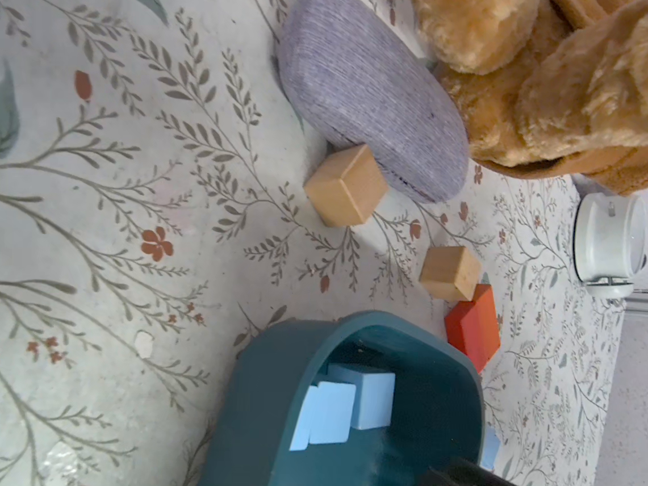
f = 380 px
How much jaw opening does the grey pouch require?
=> About 64 millimeters
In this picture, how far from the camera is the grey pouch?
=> About 192 millimeters
